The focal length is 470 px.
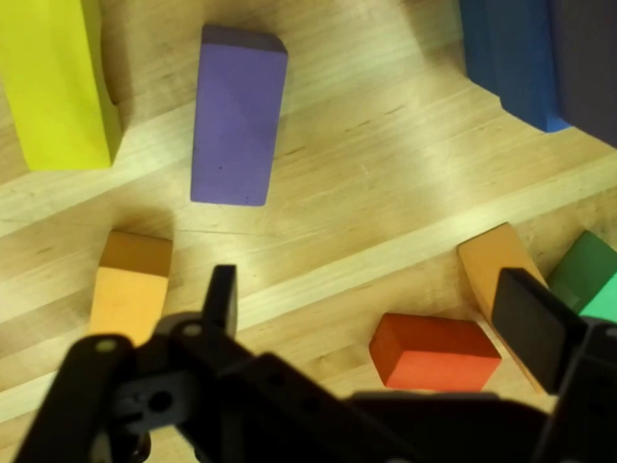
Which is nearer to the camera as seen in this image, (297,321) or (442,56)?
(442,56)

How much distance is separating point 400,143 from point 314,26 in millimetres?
82

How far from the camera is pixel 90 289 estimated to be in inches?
11.34

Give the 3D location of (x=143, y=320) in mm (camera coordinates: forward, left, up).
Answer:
(261, 94, -50)

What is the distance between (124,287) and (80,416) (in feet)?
0.575

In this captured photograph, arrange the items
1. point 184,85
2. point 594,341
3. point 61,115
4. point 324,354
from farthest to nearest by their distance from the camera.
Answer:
1. point 324,354
2. point 184,85
3. point 61,115
4. point 594,341

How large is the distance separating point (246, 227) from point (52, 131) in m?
0.120

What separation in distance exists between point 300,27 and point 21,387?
303 mm

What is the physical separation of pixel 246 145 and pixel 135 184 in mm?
78

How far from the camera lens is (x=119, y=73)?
0.734 ft

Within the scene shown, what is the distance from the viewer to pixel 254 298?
31.4 centimetres

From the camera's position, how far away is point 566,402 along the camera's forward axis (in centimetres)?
8.7

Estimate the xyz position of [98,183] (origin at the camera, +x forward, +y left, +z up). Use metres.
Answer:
(0.252, 0.115, 0.026)

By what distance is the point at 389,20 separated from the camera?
0.235 m

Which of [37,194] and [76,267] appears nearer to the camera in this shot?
[37,194]

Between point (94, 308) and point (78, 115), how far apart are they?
0.109 m

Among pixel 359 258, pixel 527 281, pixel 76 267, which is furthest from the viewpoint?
pixel 359 258

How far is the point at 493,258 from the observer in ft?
1.015

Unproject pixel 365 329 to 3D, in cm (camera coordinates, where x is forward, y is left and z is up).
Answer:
(34.7, -4.1, -7.2)

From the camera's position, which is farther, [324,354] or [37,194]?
[324,354]

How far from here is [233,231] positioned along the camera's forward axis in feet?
0.930

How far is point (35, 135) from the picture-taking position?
7.72 inches

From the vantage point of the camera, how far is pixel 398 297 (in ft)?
1.100
